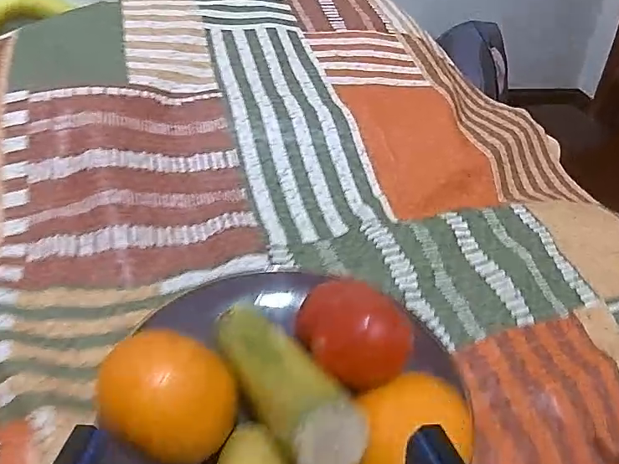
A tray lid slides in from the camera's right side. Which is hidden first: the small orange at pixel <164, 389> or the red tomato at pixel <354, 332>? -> the red tomato
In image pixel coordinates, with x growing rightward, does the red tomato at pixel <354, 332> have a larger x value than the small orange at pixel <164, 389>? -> yes
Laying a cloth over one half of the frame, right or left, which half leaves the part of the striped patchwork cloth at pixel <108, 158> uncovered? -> right
